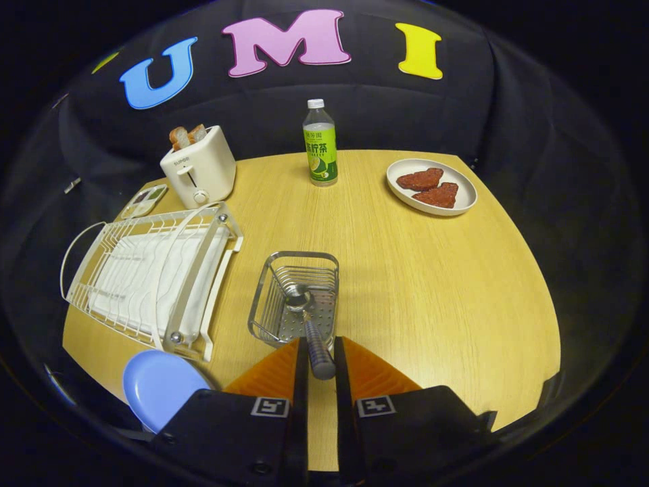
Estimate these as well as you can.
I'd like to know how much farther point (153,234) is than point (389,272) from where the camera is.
73mm.

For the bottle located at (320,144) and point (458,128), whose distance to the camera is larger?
Point (458,128).

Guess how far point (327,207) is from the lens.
407mm.

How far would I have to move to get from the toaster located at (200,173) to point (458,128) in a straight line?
804mm.

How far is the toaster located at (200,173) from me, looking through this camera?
374mm.

